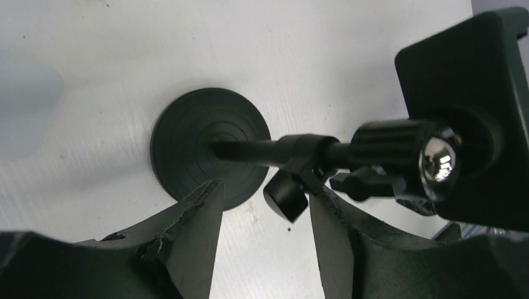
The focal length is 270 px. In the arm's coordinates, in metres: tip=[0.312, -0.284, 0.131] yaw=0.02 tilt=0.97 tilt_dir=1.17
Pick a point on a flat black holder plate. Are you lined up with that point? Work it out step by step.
Flat black holder plate: at (468, 118)
Going straight down, the gripper lands at: (265, 185)
Gap right in the image ≈ 0.048 m
Gap up in the image ≈ 0.033 m
Image right, in the arm's axes = (cos(yaw), sin(yaw)) = (cos(0.02), sin(0.02)) = (1.000, 0.020)
Image up, in the arm's axes = (-sin(yaw), cos(yaw)) = (-0.020, 1.000)
Move = gap right * image right + gap up * image up = 0.048 * (1.000, 0.020) + 0.033 * (-0.020, 1.000) = (0.047, 0.034) m
New position = tip + move = (0.312, -0.284) + (0.047, 0.034) = (0.359, -0.250) m
Distance to move = sqrt(0.047^2 + 0.034^2) = 0.058 m
Lined up (within 0.02 m)? 0.058 >= 0.02, so no
